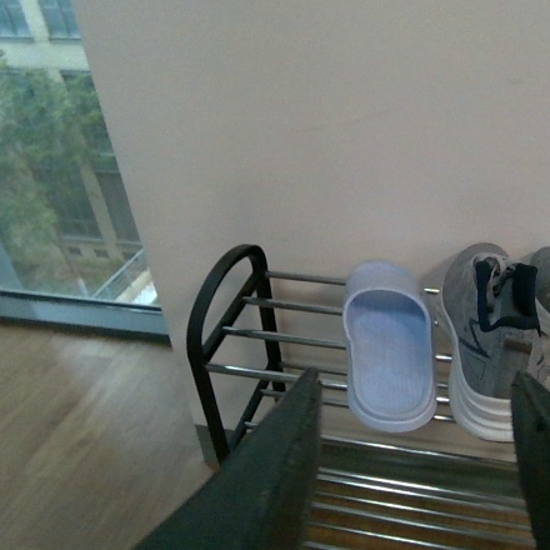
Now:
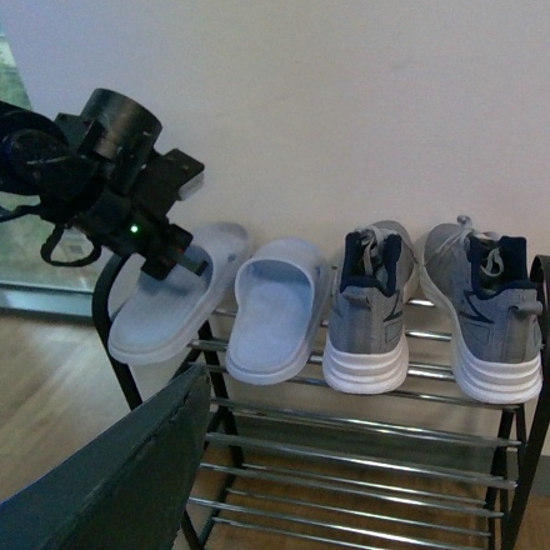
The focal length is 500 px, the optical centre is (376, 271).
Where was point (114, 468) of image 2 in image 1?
on the gripper
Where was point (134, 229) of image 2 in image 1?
moved
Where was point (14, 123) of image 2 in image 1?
moved
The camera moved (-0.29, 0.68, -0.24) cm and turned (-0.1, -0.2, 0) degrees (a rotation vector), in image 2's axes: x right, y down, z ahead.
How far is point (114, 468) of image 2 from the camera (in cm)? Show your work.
Match in image 1: it moves with the camera, so can't triangulate
Depth ~ 7.0 cm
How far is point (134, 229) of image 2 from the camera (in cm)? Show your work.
Match in image 1: it moved, so can't triangulate
Depth ~ 41.1 cm
